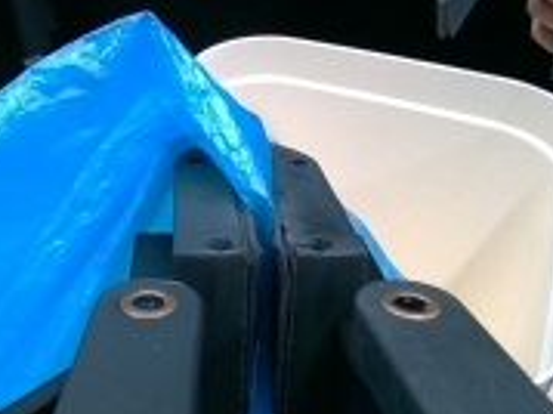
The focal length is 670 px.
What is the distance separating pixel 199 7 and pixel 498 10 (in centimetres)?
65.3

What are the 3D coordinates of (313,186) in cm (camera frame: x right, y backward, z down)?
(0.5, -9.9, -0.3)

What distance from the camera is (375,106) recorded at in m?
0.327

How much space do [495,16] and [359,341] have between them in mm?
1291

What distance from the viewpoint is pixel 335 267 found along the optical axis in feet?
0.267

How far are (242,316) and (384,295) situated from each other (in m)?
0.017

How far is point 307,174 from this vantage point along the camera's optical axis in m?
0.104

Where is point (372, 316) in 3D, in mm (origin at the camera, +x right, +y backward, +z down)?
(10, -73, 11)

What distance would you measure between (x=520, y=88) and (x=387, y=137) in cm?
6.3

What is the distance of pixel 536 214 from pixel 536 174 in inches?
0.68

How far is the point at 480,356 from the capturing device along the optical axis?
2.67 inches

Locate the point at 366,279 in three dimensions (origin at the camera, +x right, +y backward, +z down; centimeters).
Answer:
(1.0, -8.3, 0.9)

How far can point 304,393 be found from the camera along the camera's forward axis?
0.087 m

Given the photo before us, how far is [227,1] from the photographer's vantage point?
1.492 meters

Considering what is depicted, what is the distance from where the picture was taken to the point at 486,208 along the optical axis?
1.073 ft

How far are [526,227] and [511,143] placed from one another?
0.037 metres

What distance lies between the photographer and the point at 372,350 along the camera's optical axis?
0.071 meters

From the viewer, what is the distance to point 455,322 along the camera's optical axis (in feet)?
0.238
